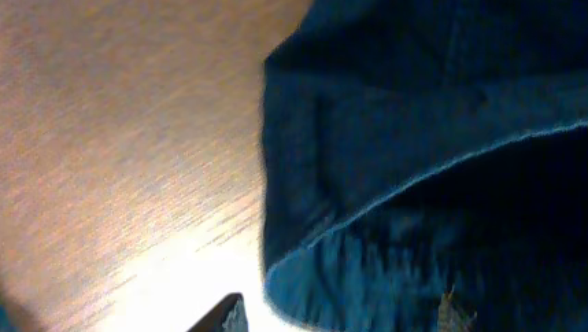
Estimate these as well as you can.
The image puts point (6,277) at a depth of 26 centimetres.
From the lens, point (58,81) is about 22 centimetres away.
From the viewpoint of this photo, point (447,129) is 11 centimetres away.
The range offset of point (318,176) beyond point (477,137) is 2 centimetres.
How much farther point (113,312) is than point (455,3) from the camera: 8 centimetres.
The real-world distance between point (447,129) and point (6,277) is approximately 26 centimetres.
